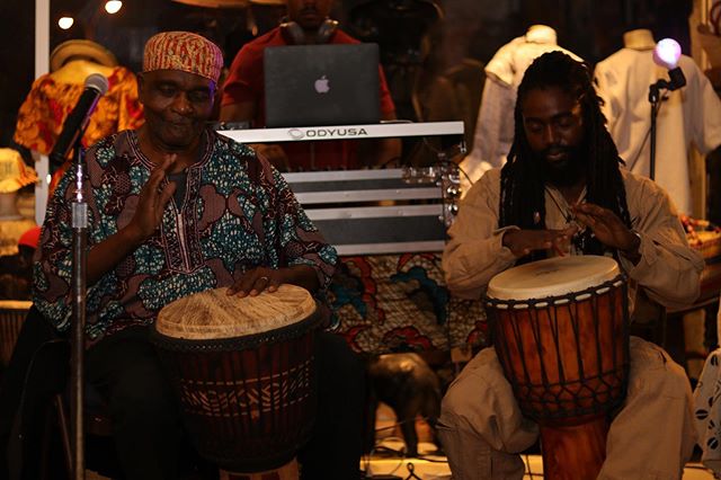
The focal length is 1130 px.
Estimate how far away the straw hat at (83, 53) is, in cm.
628.1
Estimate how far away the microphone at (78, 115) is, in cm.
312.5
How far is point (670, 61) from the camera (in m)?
5.15
